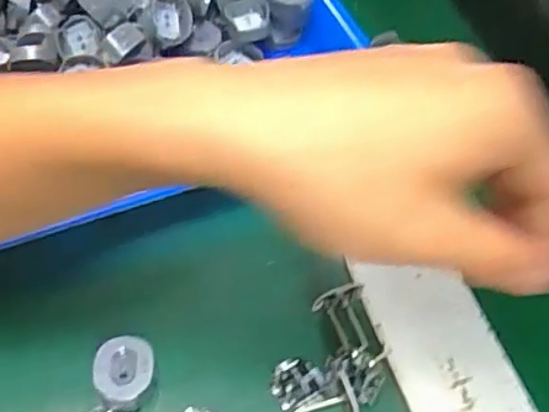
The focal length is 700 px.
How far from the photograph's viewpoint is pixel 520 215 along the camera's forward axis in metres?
0.24

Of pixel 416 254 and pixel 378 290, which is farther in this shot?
pixel 378 290

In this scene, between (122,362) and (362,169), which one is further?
(122,362)

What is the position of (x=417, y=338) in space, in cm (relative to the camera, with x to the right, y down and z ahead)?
(6.3, 5.9, 31.2)

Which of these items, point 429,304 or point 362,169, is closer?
point 362,169

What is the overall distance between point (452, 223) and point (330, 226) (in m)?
0.04

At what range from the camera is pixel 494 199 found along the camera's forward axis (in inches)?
9.43

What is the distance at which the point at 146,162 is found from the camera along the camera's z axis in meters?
0.20

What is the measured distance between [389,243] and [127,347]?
0.439ft

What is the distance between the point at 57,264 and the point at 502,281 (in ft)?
0.66

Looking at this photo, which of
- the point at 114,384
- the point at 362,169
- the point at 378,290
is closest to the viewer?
the point at 362,169

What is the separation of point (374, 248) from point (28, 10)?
28.5 centimetres

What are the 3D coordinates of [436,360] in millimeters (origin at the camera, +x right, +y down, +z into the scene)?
(70, 67, 306)

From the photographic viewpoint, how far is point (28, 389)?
293 millimetres

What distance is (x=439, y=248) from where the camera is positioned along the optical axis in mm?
218

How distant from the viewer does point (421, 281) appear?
0.33 meters

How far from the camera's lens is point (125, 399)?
28.0 centimetres

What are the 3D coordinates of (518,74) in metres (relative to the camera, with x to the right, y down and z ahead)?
(0.072, -0.039, 0.211)

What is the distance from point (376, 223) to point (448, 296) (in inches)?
5.31

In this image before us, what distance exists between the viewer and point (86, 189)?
219mm

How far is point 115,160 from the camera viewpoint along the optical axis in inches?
8.12

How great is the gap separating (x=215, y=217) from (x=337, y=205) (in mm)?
154

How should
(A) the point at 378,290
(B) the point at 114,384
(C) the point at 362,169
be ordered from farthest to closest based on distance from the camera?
(A) the point at 378,290
(B) the point at 114,384
(C) the point at 362,169
